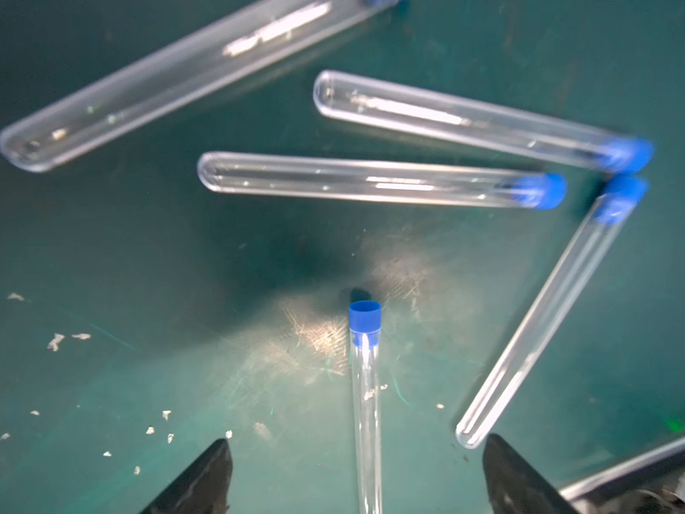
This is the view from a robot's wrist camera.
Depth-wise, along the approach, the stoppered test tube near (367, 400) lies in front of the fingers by 5 cm.
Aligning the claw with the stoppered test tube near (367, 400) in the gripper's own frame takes 1 cm right and 5 cm down.
